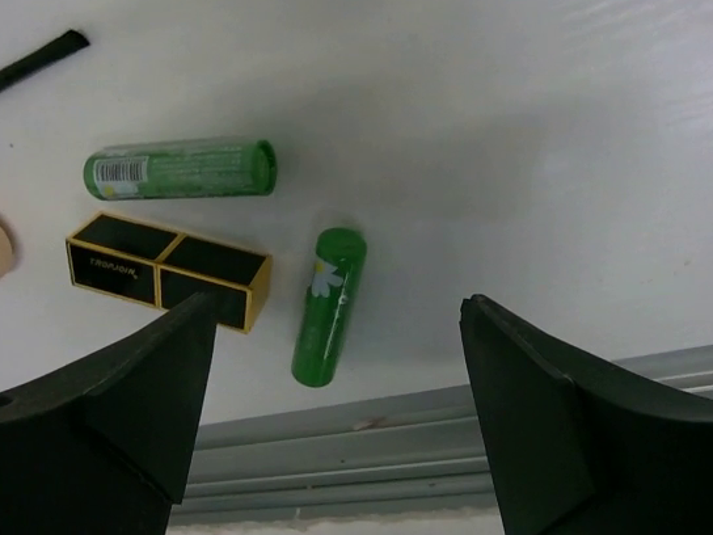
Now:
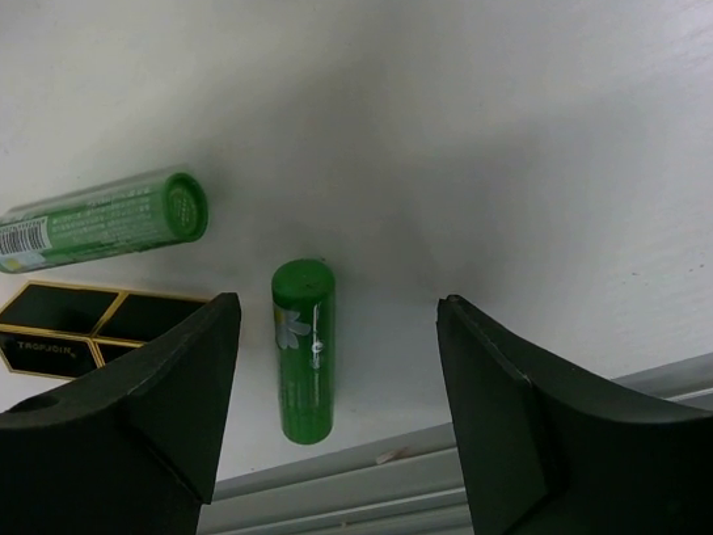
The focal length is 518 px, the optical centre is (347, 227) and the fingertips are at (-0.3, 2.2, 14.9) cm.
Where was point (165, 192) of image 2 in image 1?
[253, 152]
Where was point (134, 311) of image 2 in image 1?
[191, 249]
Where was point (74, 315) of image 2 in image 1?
[141, 243]
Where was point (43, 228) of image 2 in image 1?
[144, 165]
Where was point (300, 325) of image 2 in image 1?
[335, 278]
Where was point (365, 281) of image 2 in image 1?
[392, 249]
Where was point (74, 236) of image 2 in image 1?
[169, 175]
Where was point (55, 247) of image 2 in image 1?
[151, 181]
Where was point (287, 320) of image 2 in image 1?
[325, 271]
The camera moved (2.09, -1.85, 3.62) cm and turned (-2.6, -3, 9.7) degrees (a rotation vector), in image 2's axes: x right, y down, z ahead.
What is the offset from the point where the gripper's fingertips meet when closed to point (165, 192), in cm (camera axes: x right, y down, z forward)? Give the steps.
Match in image 1: (253, 152)
Lens distortion: small
With the camera's turn undone = (253, 152) rotated by (2.6, 3, -9.7) degrees = (267, 143)
Disparity in x = 267 - 165 = 102 px
Pixels from centre = 267 - 347 = -80 px
Depth = (focal length * move right - pixels from centre * move ahead) / disparity = (518 * 2.09 - (-80) * 3.62) / 102 = (1082.62 - (-289.6)) / 102 = 1372.22 / 102 = 13.5 cm
Right of the camera = (x - centre x) * depth / focal length = (165 - 347) * 13.5 / 518 = -4.7 cm
Down from the camera = (y - centre y) * depth / focal length = (192 - 227) * 13.5 / 518 = -0.9 cm
From the fingertips = (right, down, depth) - fingertips = (-4.7, -0.9, 13.5) - (-0.3, 2.2, 14.9) = (-4.4, -3.1, -1.4) cm
Between the fingers? no
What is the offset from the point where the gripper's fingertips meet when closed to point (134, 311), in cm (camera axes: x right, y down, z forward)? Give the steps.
Match in image 1: (191, 249)
Lens distortion: small
With the camera's turn undone = (191, 249) rotated by (2.6, 3, -9.7) degrees = (224, 249)
Disparity in x = 224 - 134 = 90 px
Pixels from centre = 224 - 347 = -123 px
Depth = (focal length * move right - pixels from centre * move ahead) / disparity = (518 * 2.09 - (-123) * 3.62) / 90 = (1082.62 - (-445.26)) / 90 = 1527.88 / 90 = 17.0 cm
Right of the camera = (x - centre x) * depth / focal length = (134 - 347) * 17.0 / 518 = -7.0 cm
Down from the camera = (y - centre y) * depth / focal length = (311 - 227) * 17.0 / 518 = 2.8 cm
From the fingertips = (right, down, depth) - fingertips = (-7.0, 2.8, 17.0) - (-0.3, 2.2, 14.9) = (-6.7, 0.6, 2.1) cm
Between the fingers? no
